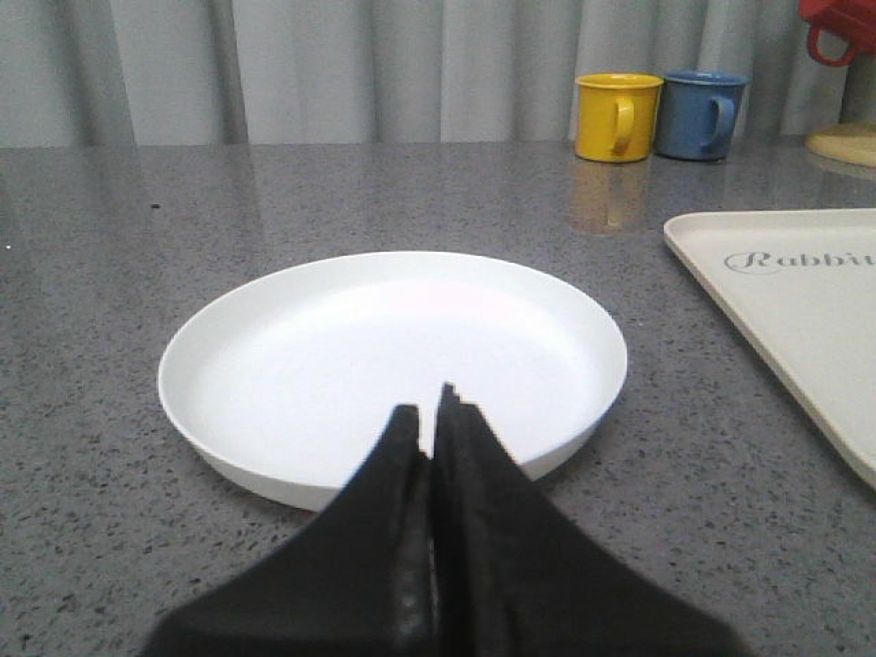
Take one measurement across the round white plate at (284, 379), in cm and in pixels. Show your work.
Physical size ~ 17.4 cm
Edge pixels: (165, 407), (622, 339)
Size in the image = sqrt((622 - 165)**2 + (407 - 339)**2) = 462 px
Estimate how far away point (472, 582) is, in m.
0.07
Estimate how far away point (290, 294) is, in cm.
33.8
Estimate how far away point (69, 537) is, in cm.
20.6
